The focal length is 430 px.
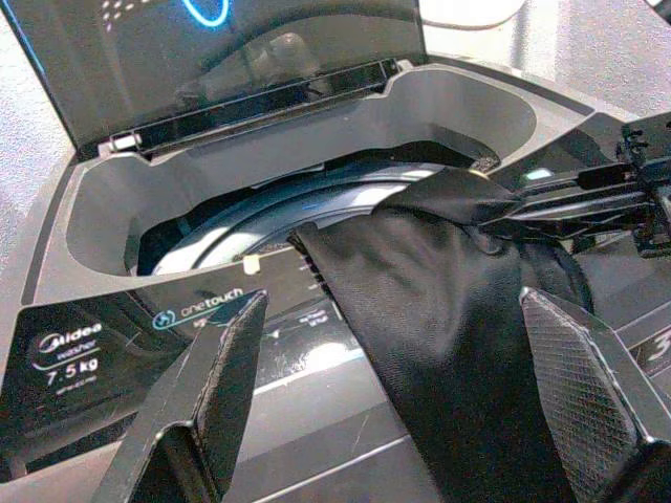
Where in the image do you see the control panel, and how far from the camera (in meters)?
(84,351), 0.214 meters

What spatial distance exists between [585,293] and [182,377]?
200mm

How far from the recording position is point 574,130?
309 millimetres

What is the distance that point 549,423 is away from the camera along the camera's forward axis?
0.091 metres

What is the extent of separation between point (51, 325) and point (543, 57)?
850 millimetres

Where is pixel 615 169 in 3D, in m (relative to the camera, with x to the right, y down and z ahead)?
(0.140, -0.040, 0.214)

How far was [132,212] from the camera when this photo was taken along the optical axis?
436 mm

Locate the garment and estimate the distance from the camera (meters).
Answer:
(440, 305), 0.207 meters

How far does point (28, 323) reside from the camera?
0.232 m

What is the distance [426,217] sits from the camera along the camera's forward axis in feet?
0.791

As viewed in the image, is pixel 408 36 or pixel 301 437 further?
pixel 408 36

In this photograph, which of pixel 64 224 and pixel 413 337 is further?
pixel 64 224

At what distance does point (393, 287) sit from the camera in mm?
213

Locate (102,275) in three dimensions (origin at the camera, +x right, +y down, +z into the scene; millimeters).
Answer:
(-150, 17, 266)

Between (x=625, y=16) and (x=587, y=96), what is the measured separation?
0.444 meters

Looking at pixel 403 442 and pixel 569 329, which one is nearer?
pixel 569 329

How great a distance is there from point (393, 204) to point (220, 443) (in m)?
0.194

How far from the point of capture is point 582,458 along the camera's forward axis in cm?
7.7

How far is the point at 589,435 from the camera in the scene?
0.245ft
